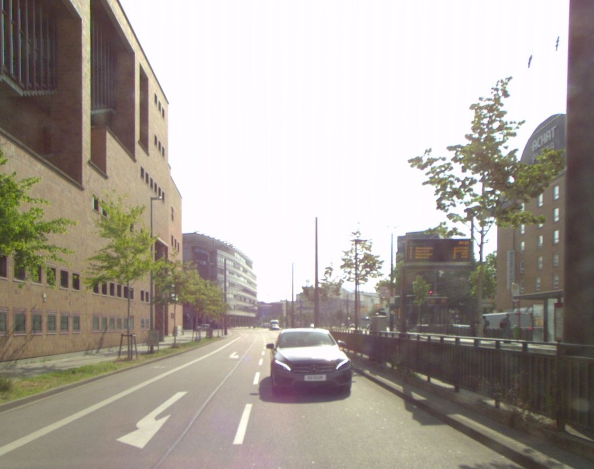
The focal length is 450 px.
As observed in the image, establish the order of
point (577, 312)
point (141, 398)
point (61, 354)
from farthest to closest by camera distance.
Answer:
1. point (61, 354)
2. point (141, 398)
3. point (577, 312)

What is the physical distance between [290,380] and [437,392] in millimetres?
3365

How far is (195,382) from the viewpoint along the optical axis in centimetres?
1261

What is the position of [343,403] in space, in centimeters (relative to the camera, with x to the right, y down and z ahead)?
(92, 344, 885)

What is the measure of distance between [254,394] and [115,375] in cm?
679

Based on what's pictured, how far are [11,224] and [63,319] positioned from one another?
12.1m

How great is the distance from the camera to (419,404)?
26.4 ft

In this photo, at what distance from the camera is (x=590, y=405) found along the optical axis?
14.8 feet

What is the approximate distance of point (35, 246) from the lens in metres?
10.4

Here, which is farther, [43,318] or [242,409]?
[43,318]

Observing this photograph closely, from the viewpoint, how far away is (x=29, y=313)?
16.4 meters

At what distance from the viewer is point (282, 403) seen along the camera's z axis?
899 centimetres

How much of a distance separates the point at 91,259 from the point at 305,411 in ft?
52.2

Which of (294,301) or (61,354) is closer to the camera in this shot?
(61,354)

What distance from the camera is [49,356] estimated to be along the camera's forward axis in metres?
17.6

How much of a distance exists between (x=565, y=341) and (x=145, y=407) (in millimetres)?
7662

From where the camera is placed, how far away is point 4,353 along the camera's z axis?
47.8 feet

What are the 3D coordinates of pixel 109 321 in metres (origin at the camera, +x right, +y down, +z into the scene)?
(-10.77, 4.88, 24.36)

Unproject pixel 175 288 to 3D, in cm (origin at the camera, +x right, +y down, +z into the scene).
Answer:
(-798, 349, 2854)

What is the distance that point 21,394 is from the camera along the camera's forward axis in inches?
393

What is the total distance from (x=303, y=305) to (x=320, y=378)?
38041 millimetres

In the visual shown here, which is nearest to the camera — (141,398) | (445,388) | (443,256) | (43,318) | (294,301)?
(445,388)
